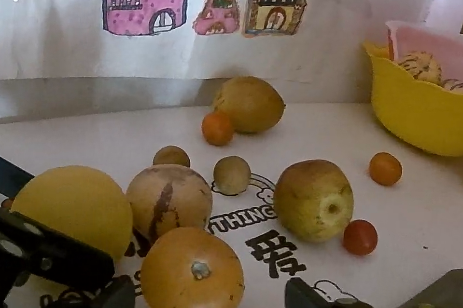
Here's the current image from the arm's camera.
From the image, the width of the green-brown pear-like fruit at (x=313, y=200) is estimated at 5 centimetres.
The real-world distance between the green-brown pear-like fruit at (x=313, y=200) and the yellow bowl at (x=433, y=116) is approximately 25 centimetres.
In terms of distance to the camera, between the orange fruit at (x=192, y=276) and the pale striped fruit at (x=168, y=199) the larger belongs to the pale striped fruit.
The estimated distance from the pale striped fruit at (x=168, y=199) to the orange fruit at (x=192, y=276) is 5 centimetres.
